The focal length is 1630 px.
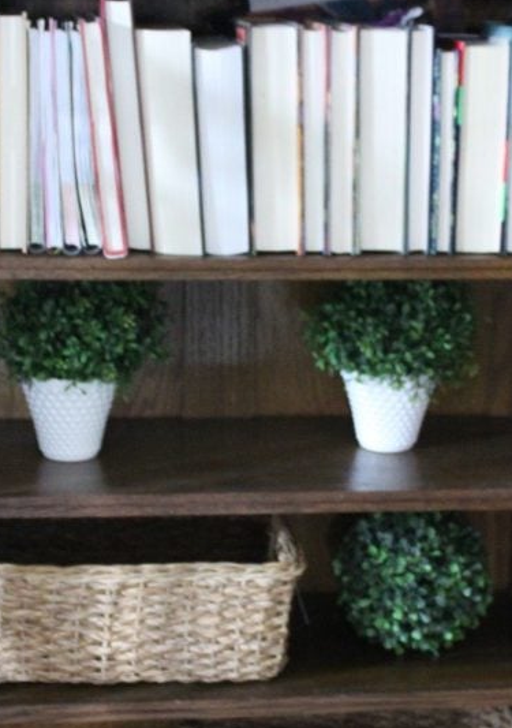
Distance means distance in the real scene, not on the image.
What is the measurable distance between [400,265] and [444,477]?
27 centimetres

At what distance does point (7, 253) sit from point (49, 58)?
212mm

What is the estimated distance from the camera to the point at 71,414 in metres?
1.90

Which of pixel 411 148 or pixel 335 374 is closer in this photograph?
pixel 411 148

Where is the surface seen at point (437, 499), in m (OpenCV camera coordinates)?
(0.21, 0.15, 1.85)

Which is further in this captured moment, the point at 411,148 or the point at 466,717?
the point at 466,717

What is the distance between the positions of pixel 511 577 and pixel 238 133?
0.79 meters

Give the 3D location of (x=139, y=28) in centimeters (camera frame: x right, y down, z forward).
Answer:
(-13, -36, 178)

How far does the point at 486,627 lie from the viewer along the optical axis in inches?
82.1

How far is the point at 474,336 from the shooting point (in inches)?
83.9

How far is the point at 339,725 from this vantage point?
2.15 metres

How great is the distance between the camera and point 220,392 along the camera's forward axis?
213cm

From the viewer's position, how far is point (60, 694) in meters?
1.87

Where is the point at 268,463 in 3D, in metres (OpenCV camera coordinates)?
(0.01, 0.12, 1.94)

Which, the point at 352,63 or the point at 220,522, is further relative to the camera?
the point at 220,522

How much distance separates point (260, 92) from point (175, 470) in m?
0.45

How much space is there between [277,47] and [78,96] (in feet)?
0.72

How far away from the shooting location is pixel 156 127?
176cm

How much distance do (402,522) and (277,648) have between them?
0.72 ft

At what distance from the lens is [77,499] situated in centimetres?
181

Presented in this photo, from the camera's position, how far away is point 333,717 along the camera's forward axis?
2.15 m
